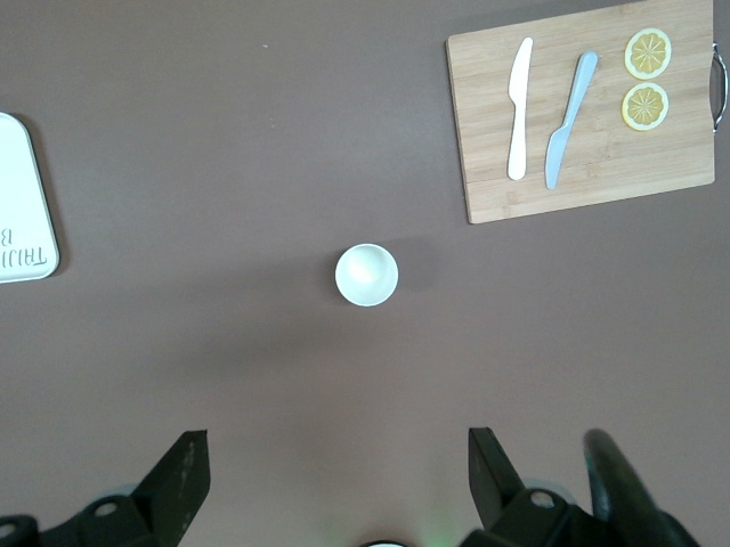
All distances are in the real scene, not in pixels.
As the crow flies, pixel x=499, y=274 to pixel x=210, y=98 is 0.456 meters.
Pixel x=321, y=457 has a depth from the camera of 0.670 meters.
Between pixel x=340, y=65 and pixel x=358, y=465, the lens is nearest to pixel x=340, y=65.
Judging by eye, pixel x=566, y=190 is 0.589 meters from the camera.
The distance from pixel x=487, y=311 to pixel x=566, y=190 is 0.195 meters.
